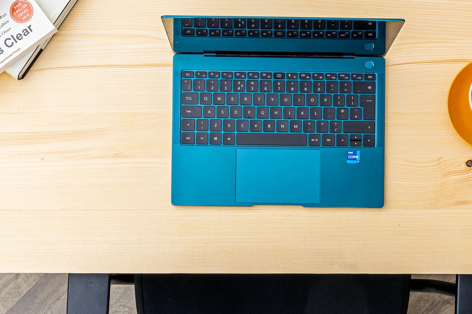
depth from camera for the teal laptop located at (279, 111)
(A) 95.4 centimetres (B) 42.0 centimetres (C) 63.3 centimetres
A
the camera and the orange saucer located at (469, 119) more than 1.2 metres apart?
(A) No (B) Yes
A
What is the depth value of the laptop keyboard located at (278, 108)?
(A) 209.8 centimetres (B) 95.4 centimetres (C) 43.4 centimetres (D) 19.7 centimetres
B
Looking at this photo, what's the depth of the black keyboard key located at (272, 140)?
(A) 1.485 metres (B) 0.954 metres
B
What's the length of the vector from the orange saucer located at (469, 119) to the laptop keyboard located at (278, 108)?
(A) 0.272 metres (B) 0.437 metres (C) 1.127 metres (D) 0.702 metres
A
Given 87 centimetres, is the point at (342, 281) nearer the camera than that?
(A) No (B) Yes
A
